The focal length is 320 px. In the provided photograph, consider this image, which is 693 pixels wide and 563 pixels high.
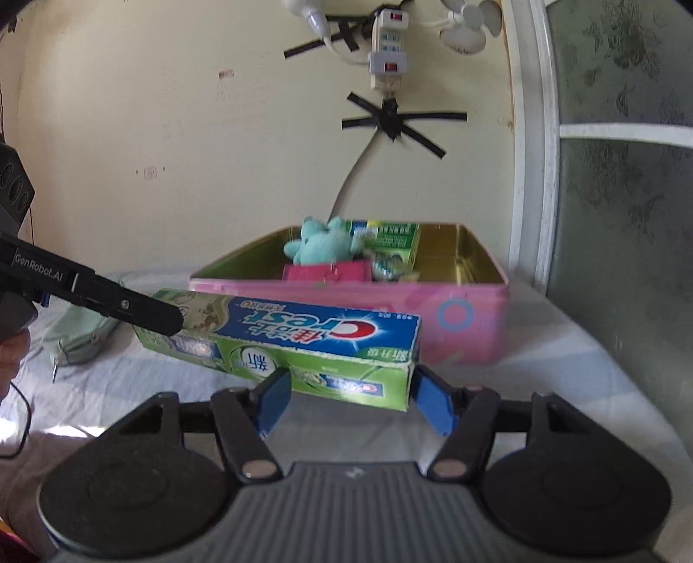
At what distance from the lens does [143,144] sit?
522 mm

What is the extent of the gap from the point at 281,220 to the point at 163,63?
45.3cm

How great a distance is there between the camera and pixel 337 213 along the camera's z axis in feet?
1.943

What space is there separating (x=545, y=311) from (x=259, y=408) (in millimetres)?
350

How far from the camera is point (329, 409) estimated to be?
0.741 ft

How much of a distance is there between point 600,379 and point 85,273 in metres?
0.370

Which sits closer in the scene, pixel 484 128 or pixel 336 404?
pixel 336 404

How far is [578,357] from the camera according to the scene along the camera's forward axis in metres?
0.247

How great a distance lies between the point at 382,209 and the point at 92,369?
531mm

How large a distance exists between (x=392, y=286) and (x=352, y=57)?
488 millimetres

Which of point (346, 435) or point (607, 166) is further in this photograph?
point (607, 166)

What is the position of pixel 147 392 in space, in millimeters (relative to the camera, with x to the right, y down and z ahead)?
(-187, 84, 238)

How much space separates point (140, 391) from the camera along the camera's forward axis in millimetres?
238

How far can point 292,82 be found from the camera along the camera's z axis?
489mm

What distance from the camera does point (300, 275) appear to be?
351 mm

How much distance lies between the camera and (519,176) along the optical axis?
532 millimetres

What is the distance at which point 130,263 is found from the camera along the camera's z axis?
24.81 inches

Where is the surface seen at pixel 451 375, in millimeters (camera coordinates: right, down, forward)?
(79, 62, 249)

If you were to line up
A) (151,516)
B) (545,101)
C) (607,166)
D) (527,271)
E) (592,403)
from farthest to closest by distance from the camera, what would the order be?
(527,271)
(545,101)
(607,166)
(592,403)
(151,516)

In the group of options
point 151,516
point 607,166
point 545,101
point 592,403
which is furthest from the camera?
point 545,101

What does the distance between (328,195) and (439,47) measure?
37.0cm

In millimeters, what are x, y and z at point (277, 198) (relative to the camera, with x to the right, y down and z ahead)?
(-147, -191, 580)

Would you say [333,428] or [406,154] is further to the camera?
[406,154]
